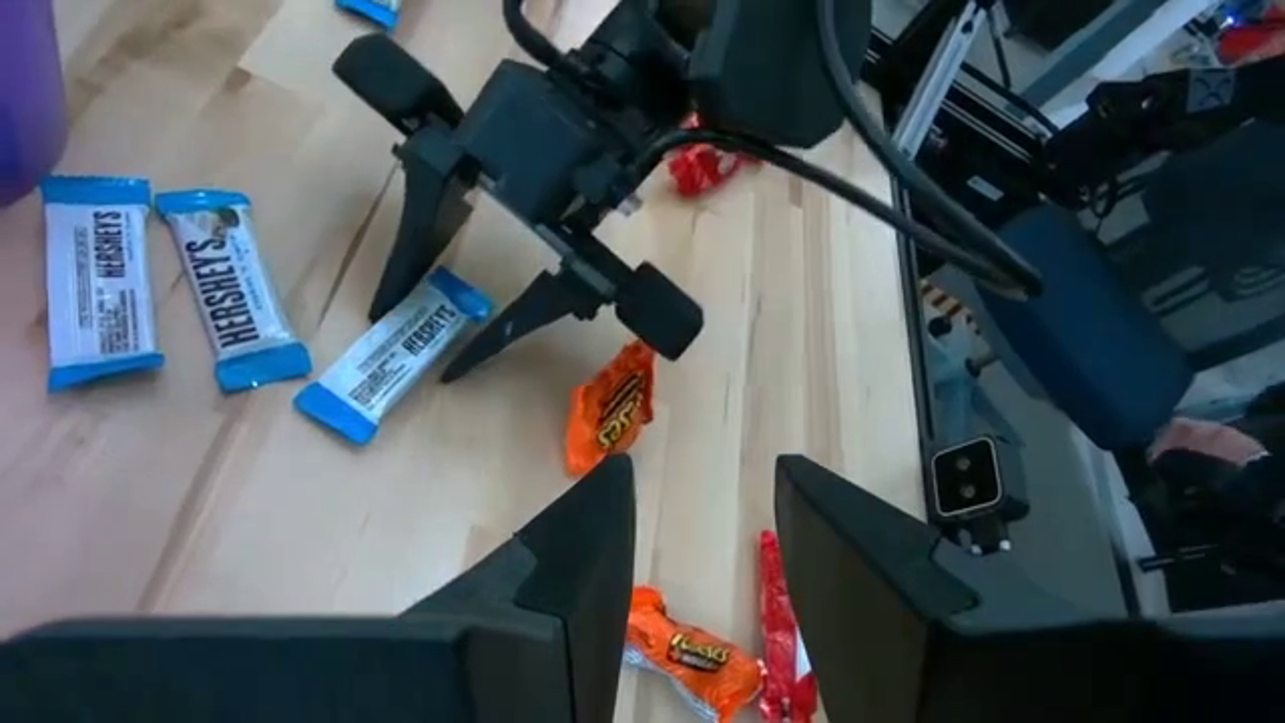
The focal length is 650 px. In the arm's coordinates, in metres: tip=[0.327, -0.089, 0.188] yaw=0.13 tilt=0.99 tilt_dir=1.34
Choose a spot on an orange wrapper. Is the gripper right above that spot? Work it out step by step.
Orange wrapper: pixel (613, 400)
Spot straight below the gripper: (444, 642)
Error right in the picture ≈ 0.055 m
Error up in the picture ≈ 0.108 m
Picture right, in the arm's axes = (cos(yaw), sin(yaw)) = (cos(0.13), sin(0.13)) = (0.992, 0.130)
Picture up, in the arm's axes = (-sin(yaw), cos(yaw)) = (-0.130, 0.992)
Move = error right · picture right + error up · picture up = 0.055 · (0.992, 0.130) + 0.108 · (-0.130, 0.992) = (0.041, 0.114) m
New position = tip + move = (0.327, -0.089) + (0.041, 0.114) = (0.368, 0.025) m
Length of the move = √(0.041² + 0.114²) = 0.121 m
Lined up (within 0.02 m)? 0.121 ≥ 0.02, so no
